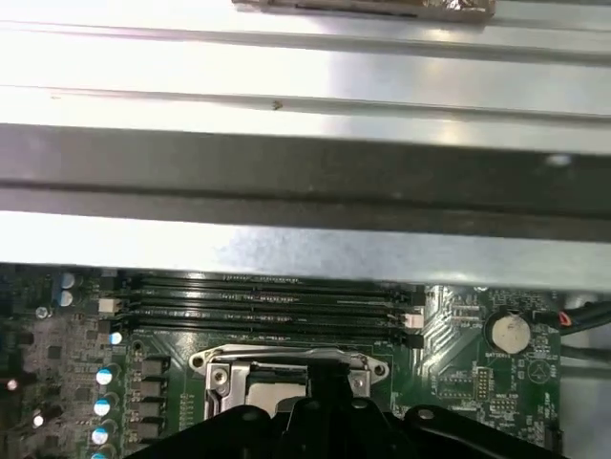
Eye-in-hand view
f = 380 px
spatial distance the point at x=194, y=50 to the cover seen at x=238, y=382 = 19.4 cm
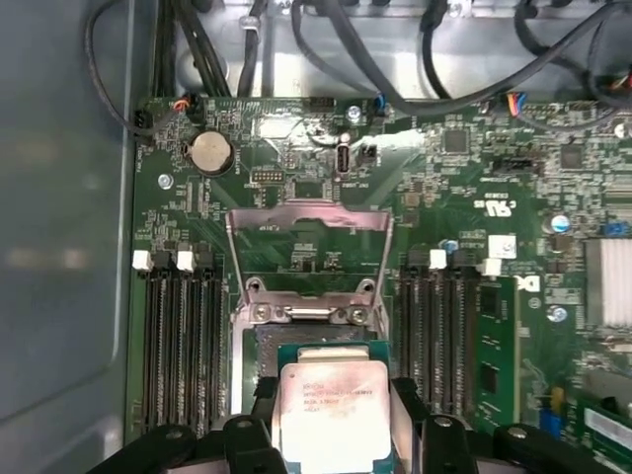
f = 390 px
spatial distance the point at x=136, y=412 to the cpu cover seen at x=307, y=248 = 11.6 cm
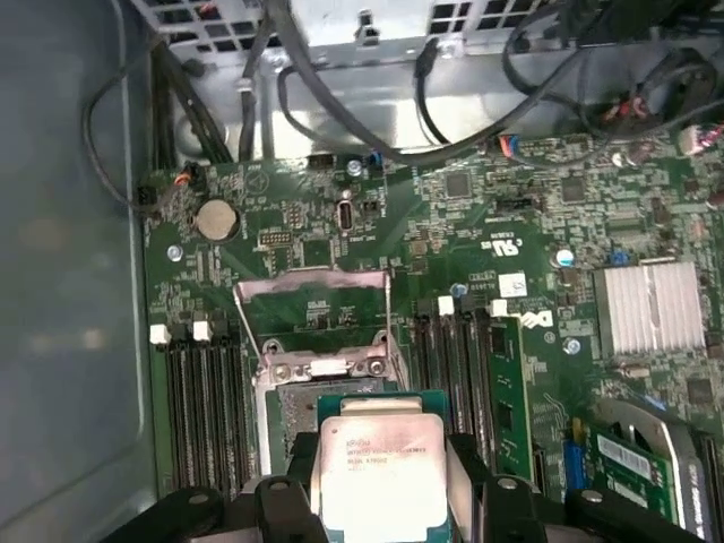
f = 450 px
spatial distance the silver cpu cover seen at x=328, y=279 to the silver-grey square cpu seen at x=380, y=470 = 10.1 cm
